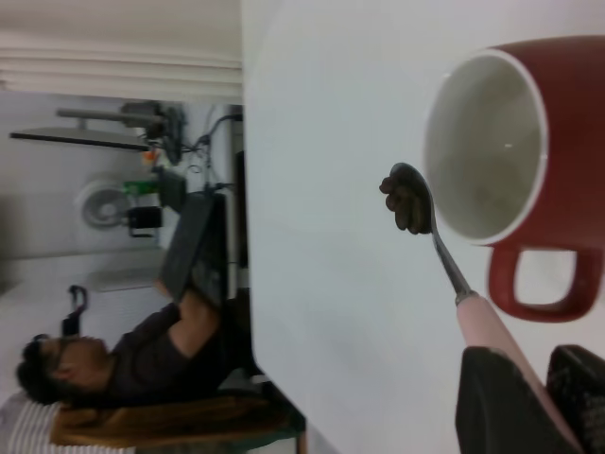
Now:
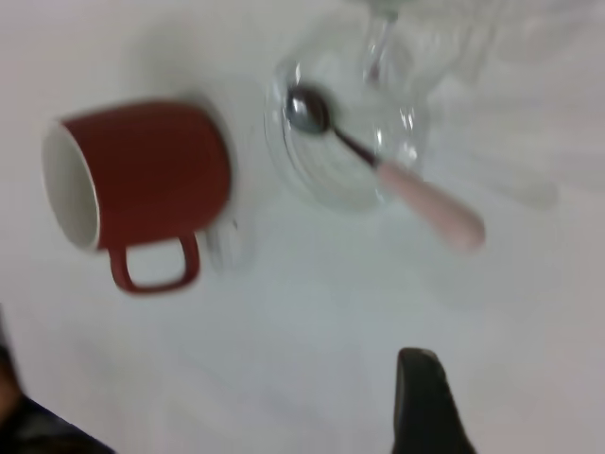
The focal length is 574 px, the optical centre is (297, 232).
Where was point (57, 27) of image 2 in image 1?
out of view
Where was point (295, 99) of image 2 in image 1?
out of view
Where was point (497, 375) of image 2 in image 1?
out of view
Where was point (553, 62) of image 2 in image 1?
out of view
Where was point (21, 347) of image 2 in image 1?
[263, 309]
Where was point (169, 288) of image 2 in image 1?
[549, 315]
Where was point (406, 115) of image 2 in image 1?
out of view
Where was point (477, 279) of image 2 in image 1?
out of view
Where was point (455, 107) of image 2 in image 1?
out of view
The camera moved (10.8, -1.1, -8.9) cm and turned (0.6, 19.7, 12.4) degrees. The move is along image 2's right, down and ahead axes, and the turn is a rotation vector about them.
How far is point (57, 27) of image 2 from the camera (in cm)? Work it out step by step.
Same point in image 1: out of view, so can't triangulate
Depth: about 49.1 cm
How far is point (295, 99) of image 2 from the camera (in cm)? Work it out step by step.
Same point in image 1: out of view, so can't triangulate
Depth: about 30.2 cm
